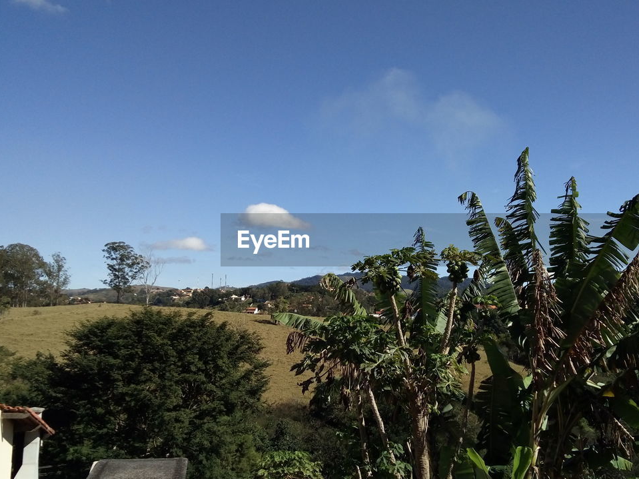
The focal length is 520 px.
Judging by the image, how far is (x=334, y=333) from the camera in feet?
22.3

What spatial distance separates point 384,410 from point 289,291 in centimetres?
5528

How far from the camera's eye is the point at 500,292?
774 cm

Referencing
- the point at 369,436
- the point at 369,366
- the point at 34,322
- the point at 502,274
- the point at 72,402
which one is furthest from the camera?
the point at 34,322

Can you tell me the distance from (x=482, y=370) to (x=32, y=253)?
48.7 metres

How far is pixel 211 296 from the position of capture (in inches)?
2867

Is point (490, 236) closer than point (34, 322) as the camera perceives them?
Yes

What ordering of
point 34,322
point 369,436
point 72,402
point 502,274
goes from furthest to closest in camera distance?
point 34,322
point 72,402
point 369,436
point 502,274

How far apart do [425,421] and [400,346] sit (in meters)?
1.22

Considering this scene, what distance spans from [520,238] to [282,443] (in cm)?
1278

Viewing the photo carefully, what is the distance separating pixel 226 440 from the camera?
49.0 feet

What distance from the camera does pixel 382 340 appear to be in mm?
6940

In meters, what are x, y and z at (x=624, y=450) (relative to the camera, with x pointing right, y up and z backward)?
(3.94, -2.72, -6.49)

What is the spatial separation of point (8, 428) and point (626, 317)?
10.1 meters

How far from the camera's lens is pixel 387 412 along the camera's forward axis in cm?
1688

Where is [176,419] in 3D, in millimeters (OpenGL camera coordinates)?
(-4106, -5208, -15280)

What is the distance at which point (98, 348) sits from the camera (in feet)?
56.0

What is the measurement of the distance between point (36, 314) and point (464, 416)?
4342cm

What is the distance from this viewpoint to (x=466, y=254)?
720cm

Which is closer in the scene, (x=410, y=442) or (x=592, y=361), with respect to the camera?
(x=592, y=361)

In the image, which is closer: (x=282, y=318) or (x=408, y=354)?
(x=408, y=354)

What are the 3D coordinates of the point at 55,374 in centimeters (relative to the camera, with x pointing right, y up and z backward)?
(-820, -420, -1668)

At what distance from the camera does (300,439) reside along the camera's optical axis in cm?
1802
